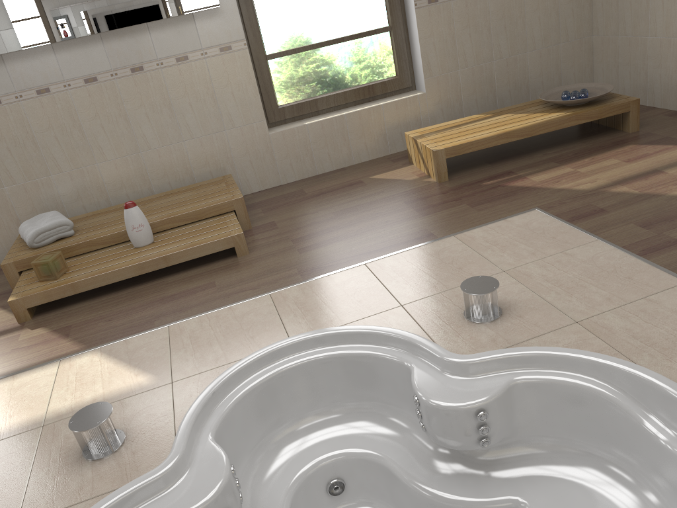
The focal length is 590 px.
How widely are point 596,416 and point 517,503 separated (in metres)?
0.40

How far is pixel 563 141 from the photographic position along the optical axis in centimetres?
408

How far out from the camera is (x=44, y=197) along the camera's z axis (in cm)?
402

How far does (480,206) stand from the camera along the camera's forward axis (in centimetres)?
335

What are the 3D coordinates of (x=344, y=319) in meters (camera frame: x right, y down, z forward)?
(0.03, 0.28, 2.52)

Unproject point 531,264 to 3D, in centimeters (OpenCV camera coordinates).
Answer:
(86, 5, 263)

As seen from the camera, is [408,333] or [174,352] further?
[174,352]

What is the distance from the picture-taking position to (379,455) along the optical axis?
7.60ft

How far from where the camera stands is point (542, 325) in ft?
7.22

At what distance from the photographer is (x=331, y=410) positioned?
249cm

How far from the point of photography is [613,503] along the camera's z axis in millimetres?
1915

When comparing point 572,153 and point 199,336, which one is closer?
point 199,336

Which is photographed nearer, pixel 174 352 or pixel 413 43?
pixel 174 352

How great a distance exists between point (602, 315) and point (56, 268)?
108 inches

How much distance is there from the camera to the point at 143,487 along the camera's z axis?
1832mm

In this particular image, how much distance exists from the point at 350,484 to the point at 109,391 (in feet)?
3.44

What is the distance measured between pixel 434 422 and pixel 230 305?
1.22 m

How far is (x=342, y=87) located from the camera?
4.54 meters

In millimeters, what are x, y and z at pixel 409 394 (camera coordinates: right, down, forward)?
(280, 554, 2313)

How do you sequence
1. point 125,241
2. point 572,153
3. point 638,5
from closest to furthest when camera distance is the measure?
point 125,241 → point 572,153 → point 638,5

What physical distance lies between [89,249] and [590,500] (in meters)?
2.92

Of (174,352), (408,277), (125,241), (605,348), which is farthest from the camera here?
(125,241)

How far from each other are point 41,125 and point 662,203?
3.74 meters
